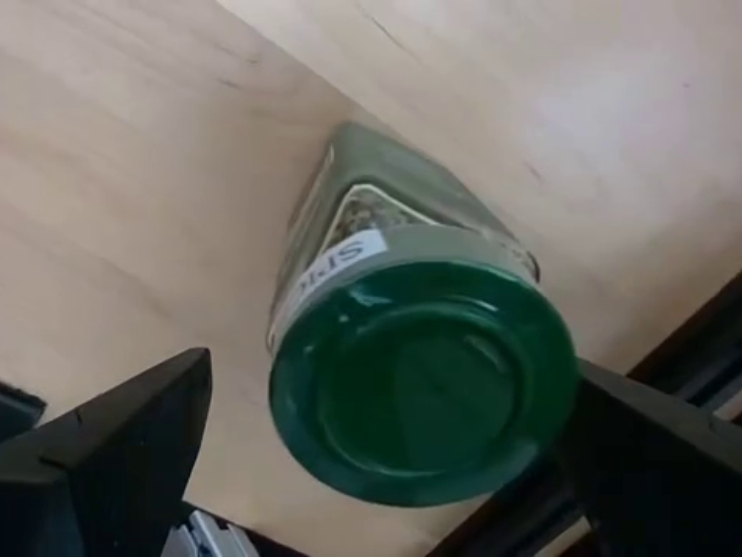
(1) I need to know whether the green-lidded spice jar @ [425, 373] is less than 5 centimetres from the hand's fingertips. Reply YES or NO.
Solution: YES.
